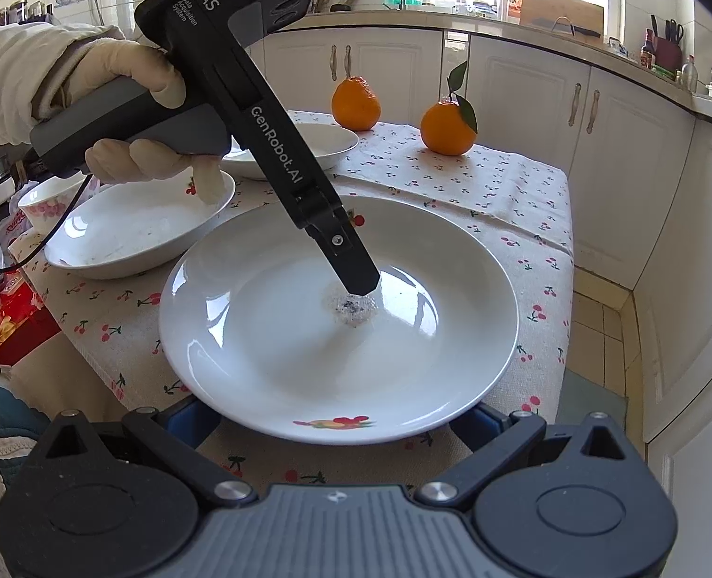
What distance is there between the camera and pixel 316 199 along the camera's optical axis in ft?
0.44

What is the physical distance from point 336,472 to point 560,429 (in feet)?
0.29

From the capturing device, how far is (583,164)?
0.87 meters

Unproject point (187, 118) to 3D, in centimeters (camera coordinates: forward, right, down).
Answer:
(14.7, -8.3, -8.7)

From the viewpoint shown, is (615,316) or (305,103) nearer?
(615,316)

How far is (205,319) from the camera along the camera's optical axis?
15.5 cm

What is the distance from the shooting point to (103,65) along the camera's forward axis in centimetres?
11.7

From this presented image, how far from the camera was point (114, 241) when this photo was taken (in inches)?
10.10

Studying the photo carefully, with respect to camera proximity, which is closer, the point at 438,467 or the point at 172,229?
the point at 438,467

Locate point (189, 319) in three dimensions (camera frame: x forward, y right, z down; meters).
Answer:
(0.147, -0.076, 0.013)

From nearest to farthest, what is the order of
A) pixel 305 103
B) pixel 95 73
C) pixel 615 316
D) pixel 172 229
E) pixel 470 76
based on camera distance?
1. pixel 95 73
2. pixel 172 229
3. pixel 470 76
4. pixel 615 316
5. pixel 305 103

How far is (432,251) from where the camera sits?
0.20 meters

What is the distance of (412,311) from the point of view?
0.580ft

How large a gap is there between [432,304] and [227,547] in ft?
0.51

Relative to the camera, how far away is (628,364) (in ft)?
2.67

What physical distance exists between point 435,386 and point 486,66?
1.09 m

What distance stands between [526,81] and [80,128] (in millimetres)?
1103

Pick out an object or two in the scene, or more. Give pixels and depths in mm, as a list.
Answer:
- small patterned bowl (43, 206): 236 mm
- white plate (301, 362): 150 mm
- cherry-print table (512, 188): 379 mm
